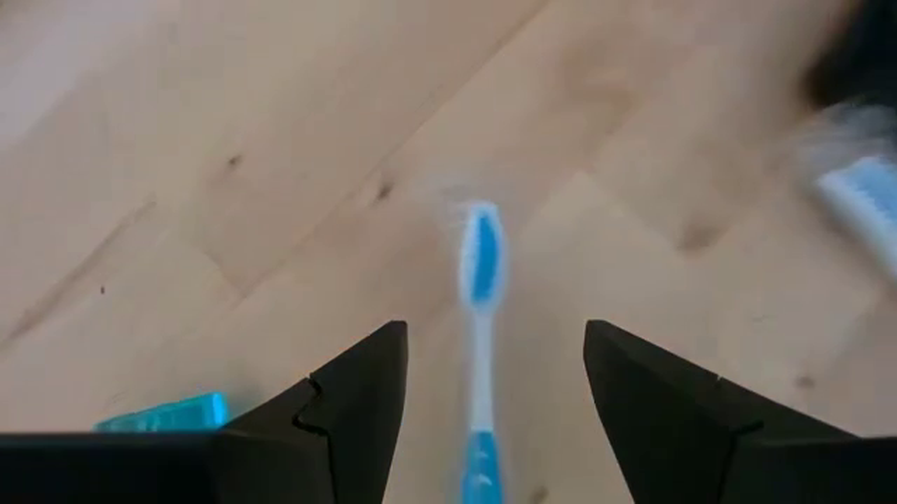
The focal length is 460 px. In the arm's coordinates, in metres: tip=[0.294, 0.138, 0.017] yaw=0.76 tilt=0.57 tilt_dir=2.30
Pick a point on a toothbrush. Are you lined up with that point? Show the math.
Toothbrush: at (481, 268)
Going straight down, the gripper lands at: (485, 340)
Error right in the picture ≈ -0.001 m
Error up in the picture ≈ 0.021 m
Picture right, in the arm's axes = (cos(yaw), sin(yaw)) = (cos(0.76), sin(0.76)) = (0.725, 0.689)
Picture up, in the arm's axes = (-sin(yaw), cos(yaw)) = (-0.689, 0.725)
Move = error right · picture right + error up · picture up = -0.001 · (0.725, 0.689) + 0.021 · (-0.689, 0.725) = (-0.015, 0.015) m
Target = tip + move = (0.294, 0.138) + (-0.015, 0.015) = (0.279, 0.153) m
Length of the move = √((-0.015)² + 0.015²) = 0.021 m
Lined up (within 0.02 m)? 0.021 ≥ 0.02, so no
